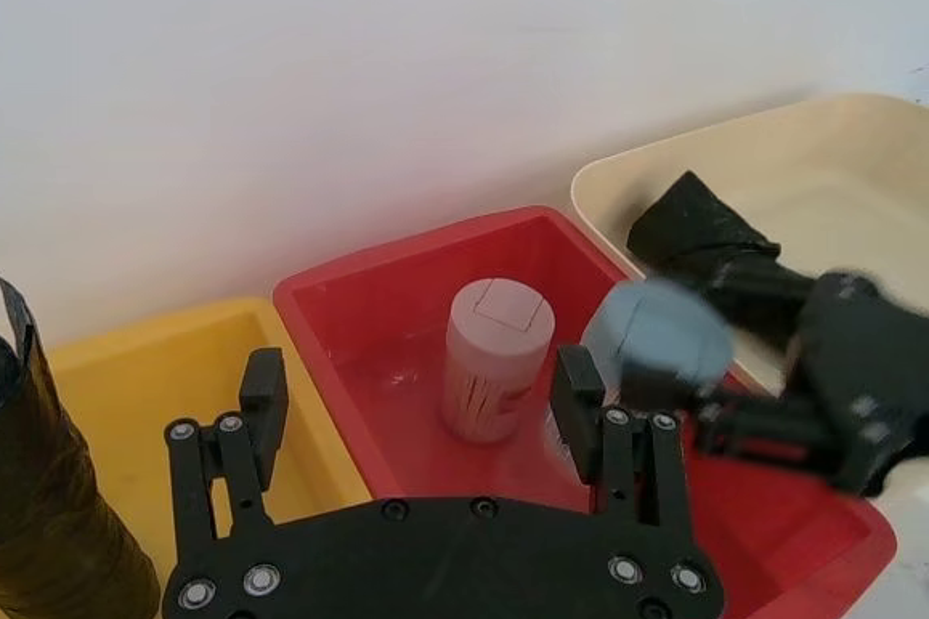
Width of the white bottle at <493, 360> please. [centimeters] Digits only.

4.8

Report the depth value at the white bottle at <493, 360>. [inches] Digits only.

11.7

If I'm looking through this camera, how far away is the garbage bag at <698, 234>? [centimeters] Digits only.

44.4

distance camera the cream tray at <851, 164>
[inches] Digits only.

22.9

